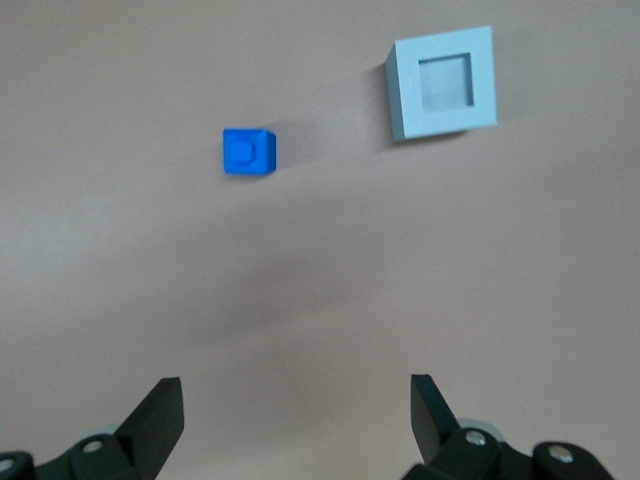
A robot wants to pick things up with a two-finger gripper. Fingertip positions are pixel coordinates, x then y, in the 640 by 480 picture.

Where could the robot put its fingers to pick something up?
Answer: [[219, 152], [280, 153]]

